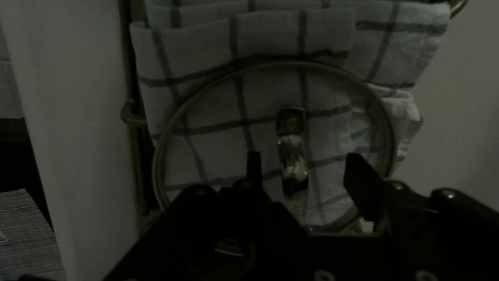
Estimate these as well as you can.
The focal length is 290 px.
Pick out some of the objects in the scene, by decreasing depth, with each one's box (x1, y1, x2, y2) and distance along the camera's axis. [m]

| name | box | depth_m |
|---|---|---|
| gray woven mat | [0, 189, 66, 280] | 0.484 |
| white checkered towel | [130, 0, 450, 225] | 0.157 |

